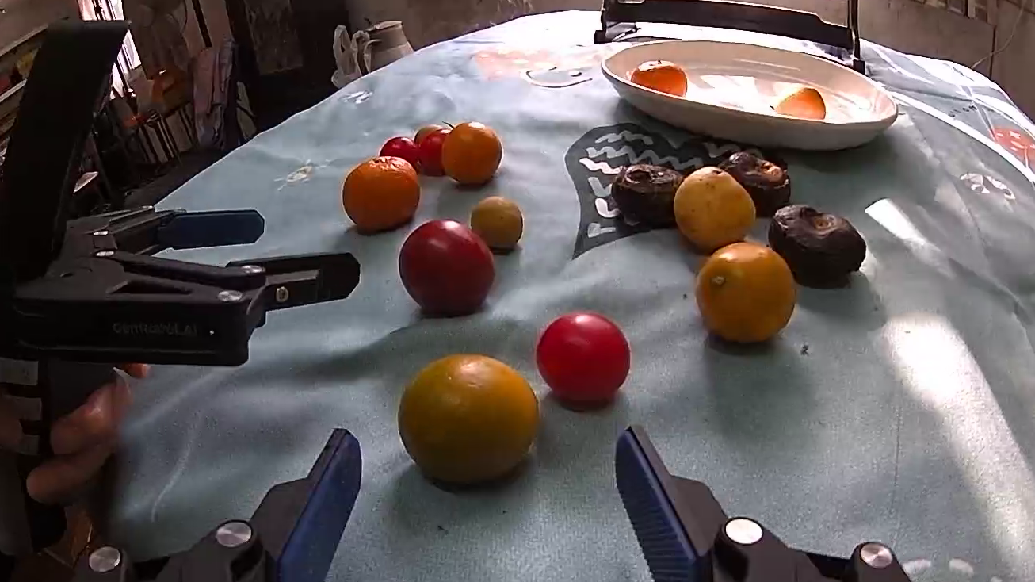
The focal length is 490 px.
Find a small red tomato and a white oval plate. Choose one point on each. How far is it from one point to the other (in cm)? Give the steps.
Small red tomato: at (583, 350), depth ≈ 15.0 cm
White oval plate: at (737, 82), depth ≈ 37.9 cm
Gap in the image plane ≈ 30.3 cm
Depth gap = 37.9 - 15.0 = 22.9 cm
Total distance = √(gap in the image plane² + depth gap²) = √(30.3² + 22.9²) = 38.0 cm
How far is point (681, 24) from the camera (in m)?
0.546
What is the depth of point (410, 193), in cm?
26.7
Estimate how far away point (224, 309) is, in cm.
11.4
